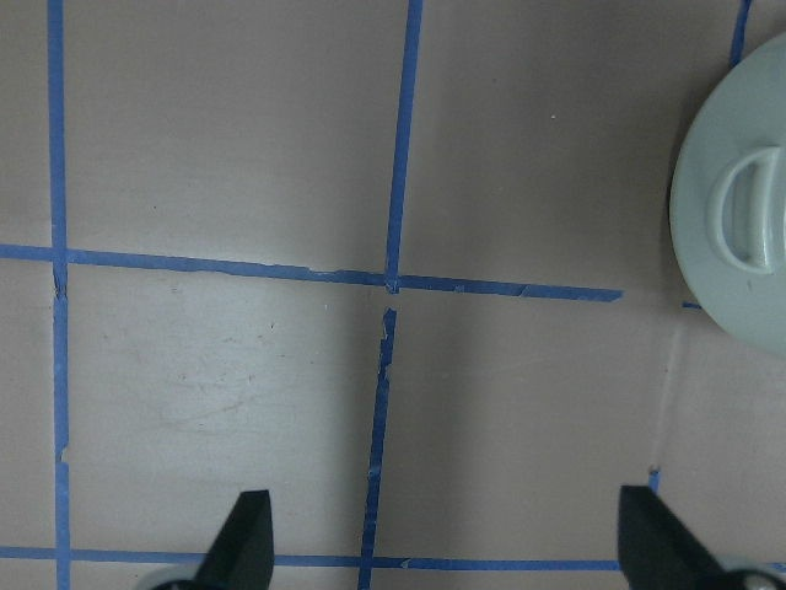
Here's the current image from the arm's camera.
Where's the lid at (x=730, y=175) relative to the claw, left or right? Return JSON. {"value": "right"}
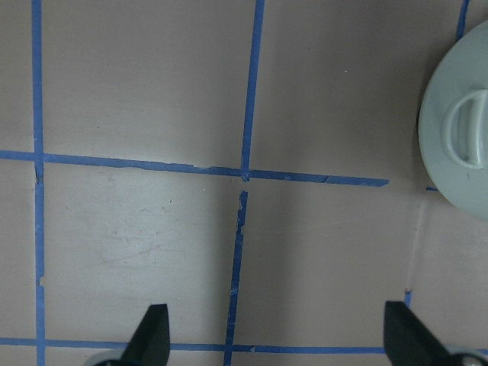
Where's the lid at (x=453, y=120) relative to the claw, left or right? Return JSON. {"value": "right"}
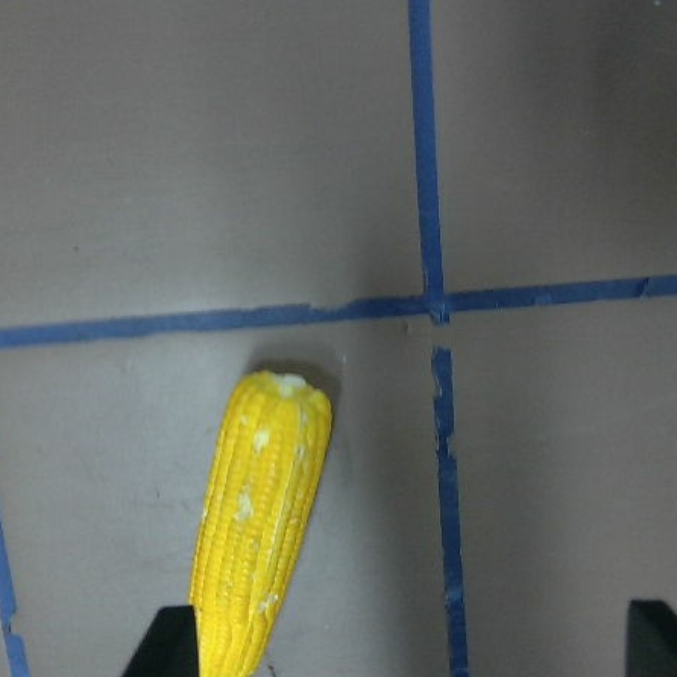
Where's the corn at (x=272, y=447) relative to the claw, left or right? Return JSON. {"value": "left"}
